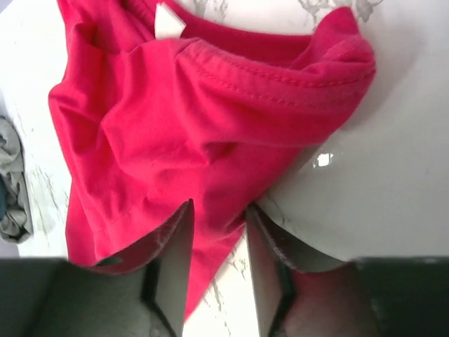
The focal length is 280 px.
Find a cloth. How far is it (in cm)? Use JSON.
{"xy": [201, 116], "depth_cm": 11.5}
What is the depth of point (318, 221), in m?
0.13
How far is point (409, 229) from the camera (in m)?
0.10
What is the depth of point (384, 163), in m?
0.11
